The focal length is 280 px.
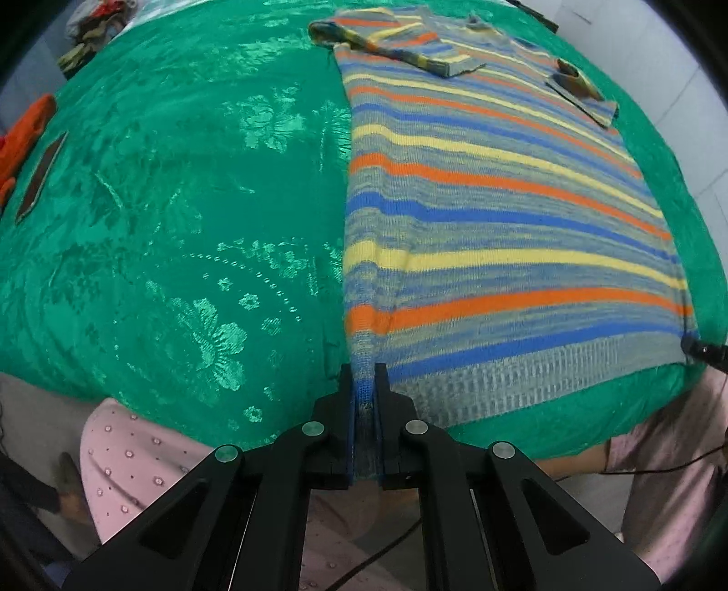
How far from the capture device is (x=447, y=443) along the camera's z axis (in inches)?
2.63

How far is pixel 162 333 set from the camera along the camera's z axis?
106 mm

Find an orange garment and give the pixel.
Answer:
[25,136]

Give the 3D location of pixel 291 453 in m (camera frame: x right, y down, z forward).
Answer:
(-0.018, 0.041, 0.064)

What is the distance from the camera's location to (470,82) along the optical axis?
0.178 meters

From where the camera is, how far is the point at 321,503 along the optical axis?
94mm

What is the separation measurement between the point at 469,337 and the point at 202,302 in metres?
0.117

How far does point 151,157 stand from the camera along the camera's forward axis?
0.450 ft

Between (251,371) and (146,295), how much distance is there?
0.070m

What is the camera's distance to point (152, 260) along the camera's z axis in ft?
0.380

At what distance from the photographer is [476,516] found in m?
0.043

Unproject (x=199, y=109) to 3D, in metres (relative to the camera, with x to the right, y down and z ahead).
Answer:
(-0.124, -0.148, 0.153)

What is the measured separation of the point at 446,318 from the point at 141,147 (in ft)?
0.787

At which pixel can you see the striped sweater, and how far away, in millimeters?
[500,191], 136 millimeters

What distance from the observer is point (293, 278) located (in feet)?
0.385

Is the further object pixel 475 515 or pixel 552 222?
pixel 552 222

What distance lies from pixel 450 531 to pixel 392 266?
0.098m

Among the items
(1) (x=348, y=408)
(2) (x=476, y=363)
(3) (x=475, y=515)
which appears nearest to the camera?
(3) (x=475, y=515)

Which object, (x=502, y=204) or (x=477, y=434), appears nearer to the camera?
(x=477, y=434)
